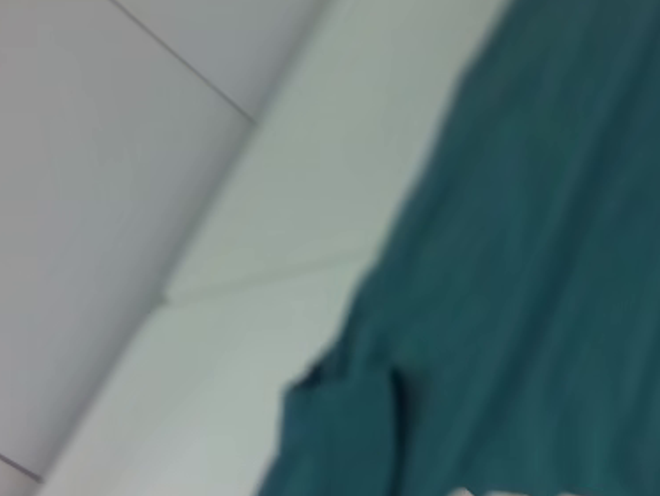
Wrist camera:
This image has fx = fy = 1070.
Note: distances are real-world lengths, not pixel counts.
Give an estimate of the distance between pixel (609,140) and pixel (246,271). Estimated: 13.8 in.
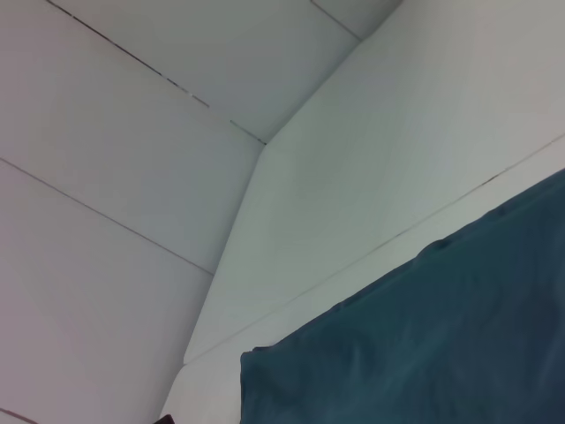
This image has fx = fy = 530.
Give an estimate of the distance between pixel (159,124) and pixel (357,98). Estimated: 19.4 in.
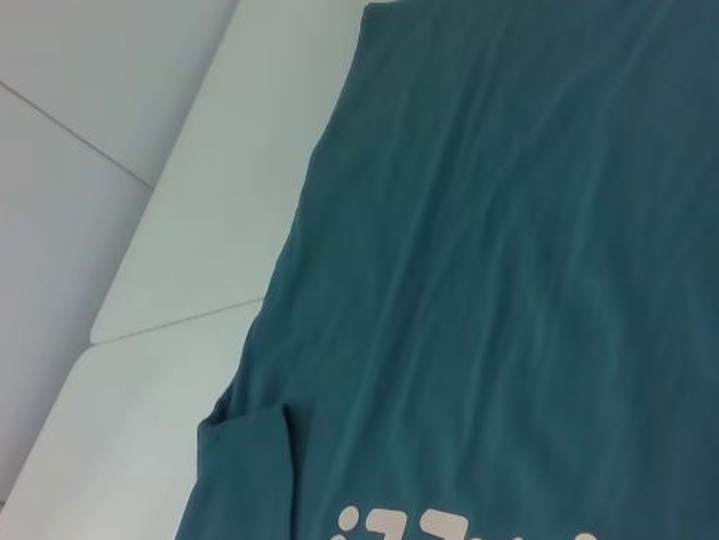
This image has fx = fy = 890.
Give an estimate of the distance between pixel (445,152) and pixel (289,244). Estimated: 6.1 in.
